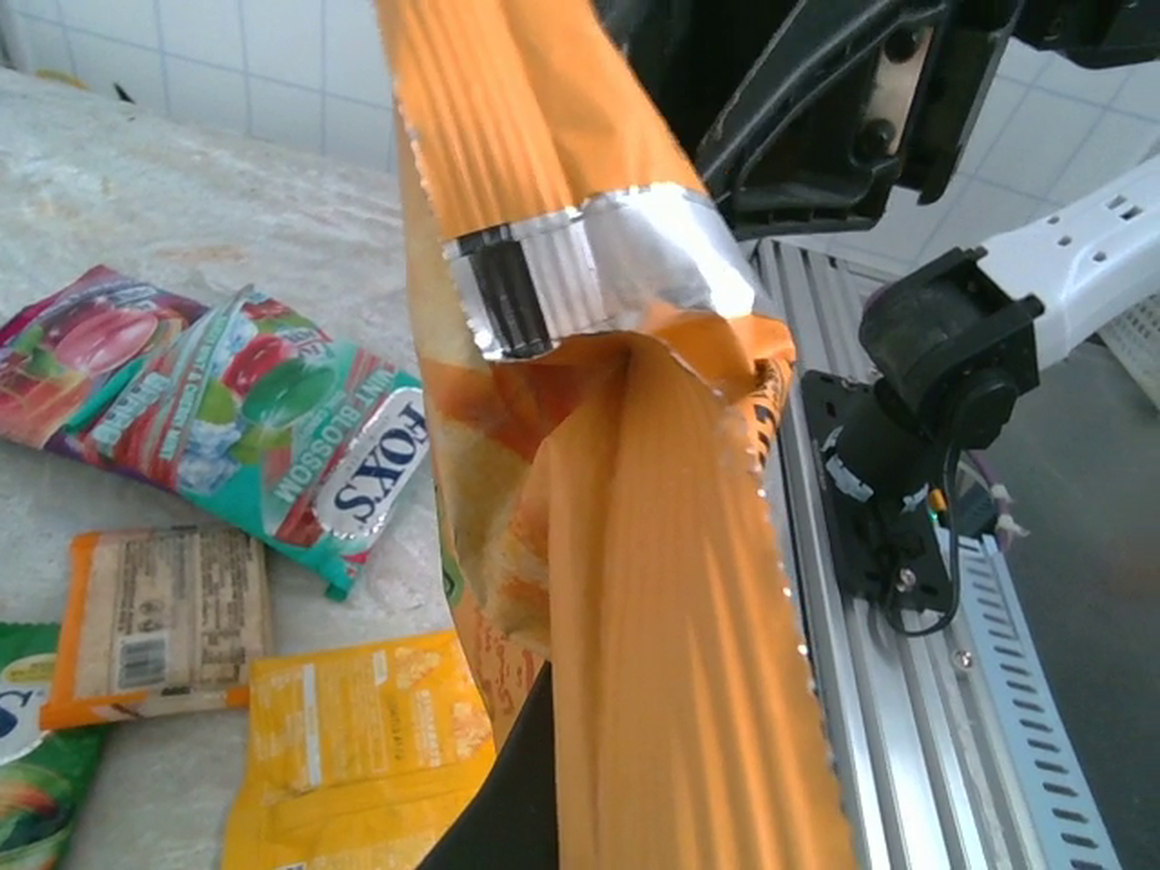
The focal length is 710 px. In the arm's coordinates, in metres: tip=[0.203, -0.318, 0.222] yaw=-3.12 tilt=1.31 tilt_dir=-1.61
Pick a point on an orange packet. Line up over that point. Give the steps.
Orange packet: pixel (167, 611)
Where the gripper would land: (587, 683)
Offset right in the picture ≈ -0.130 m
Offset up in the picture ≈ 0.116 m
Picture right, in the arm's axes = (cos(yaw), sin(yaw)) = (cos(-3.12), sin(-3.12)) = (-1.000, -0.022)
Picture up, in the arm's axes = (-sin(yaw), cos(yaw)) = (0.022, -1.000)
Move = offset right × picture right + offset up × picture up = -0.130 × (-1.000, -0.022) + 0.116 × (0.022, -1.000) = (0.133, -0.113) m
New position = tip + move = (0.203, -0.318) + (0.133, -0.113) = (0.336, -0.431) m
Length of the move = √(0.133² + (-0.113)²) = 0.175 m
Lined up already (within 0.02 m)? 0.175 ≥ 0.02, so no
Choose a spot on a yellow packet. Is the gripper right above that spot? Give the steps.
Yellow packet: pixel (372, 751)
Where the gripper would land: (587, 683)
Offset right in the picture ≈ -0.037 m
Offset up in the picture ≈ 0.064 m, after correcting for the viewing angle (in raw pixels, the point is below the landing spot)
Picture right, in the arm's axes = (cos(yaw), sin(yaw)) = (cos(-3.12), sin(-3.12)) = (-1.000, -0.022)
Picture up, in the arm's axes = (-sin(yaw), cos(yaw)) = (0.022, -1.000)
Move = offset right × picture right + offset up × picture up = -0.037 × (-1.000, -0.022) + 0.064 × (0.022, -1.000) = (0.038, -0.063) m
New position = tip + move = (0.203, -0.318) + (0.038, -0.063) = (0.241, -0.381) m
Length of the move = √(0.038² + (-0.063)²) = 0.074 m
Lined up (within 0.02 m)? 0.074 ≥ 0.02, so no
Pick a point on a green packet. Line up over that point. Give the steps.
Green packet: pixel (46, 769)
Where the gripper would land: (587, 683)
Offset right in the picture ≈ -0.144 m
Offset up in the picture ≈ 0.052 m, after correcting for the viewing angle (in raw pixels, the point is below the landing spot)
Picture right, in the arm's axes = (cos(yaw), sin(yaw)) = (cos(-3.12), sin(-3.12)) = (-1.000, -0.022)
Picture up, in the arm's axes = (-sin(yaw), cos(yaw)) = (0.022, -1.000)
Move = offset right × picture right + offset up × picture up = -0.144 × (-1.000, -0.022) + 0.052 × (0.022, -1.000) = (0.145, -0.049) m
New position = tip + move = (0.203, -0.318) + (0.145, -0.049) = (0.348, -0.367) m
Length of the move = √(0.145² + (-0.049)²) = 0.153 m
Lined up already (within 0.02 m)? 0.153 ≥ 0.02, so no
